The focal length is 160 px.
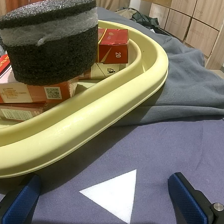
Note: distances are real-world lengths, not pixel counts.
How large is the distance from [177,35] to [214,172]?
79.74 inches

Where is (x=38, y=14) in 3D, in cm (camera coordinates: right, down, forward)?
(-3.8, -5.3, 6.6)

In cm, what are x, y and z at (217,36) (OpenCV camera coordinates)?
(109.2, -82.1, 124.5)

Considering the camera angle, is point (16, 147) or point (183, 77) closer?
point (16, 147)

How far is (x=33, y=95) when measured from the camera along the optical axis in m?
0.12

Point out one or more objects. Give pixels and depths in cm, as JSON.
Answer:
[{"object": "pale yellow basin", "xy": [63, 134], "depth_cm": 8.6}, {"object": "red box", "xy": [22, 89], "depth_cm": 11.3}, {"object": "grey blanket", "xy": [190, 76], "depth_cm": 22.5}]

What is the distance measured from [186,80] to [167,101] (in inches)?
2.76

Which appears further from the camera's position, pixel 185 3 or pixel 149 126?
pixel 185 3

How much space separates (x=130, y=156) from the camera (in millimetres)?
138

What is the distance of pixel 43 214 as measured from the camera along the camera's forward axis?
92 millimetres

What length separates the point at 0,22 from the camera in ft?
0.22

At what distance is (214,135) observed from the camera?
169 mm

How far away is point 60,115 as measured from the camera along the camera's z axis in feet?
0.36

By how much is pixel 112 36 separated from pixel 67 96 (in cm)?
7.8

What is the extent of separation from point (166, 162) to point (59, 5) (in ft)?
0.49

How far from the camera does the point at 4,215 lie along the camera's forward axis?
0.05m

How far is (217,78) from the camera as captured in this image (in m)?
0.23

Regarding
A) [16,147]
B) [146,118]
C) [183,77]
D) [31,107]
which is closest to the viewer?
[16,147]
